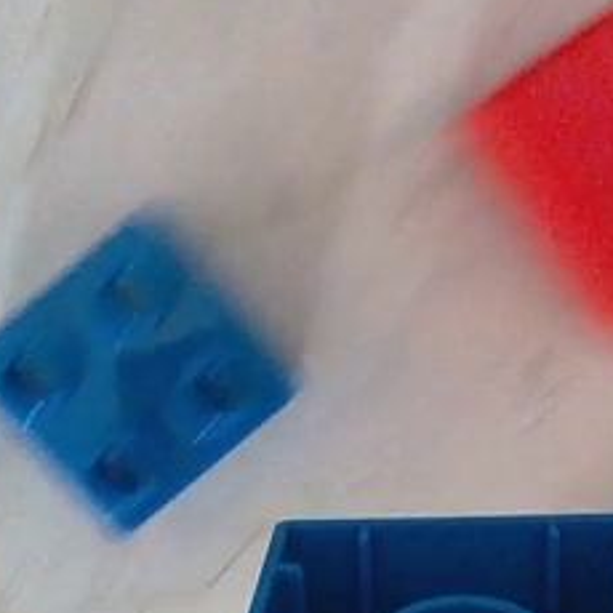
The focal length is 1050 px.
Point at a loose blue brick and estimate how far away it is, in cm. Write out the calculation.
Position in the image: (129, 369)
Edge pixels: (43, 454), (225, 289)
Span in the image = √((225 - 43)² + (454 - 289)²) = 246 px
Actual span ≈ 3.1 cm
Depth = focal length × actual span / span in the image = 1050 × 3.1 / 246 = 13.2 cm
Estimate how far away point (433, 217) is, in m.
0.157
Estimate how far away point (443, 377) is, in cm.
16.1
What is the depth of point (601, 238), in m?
0.129
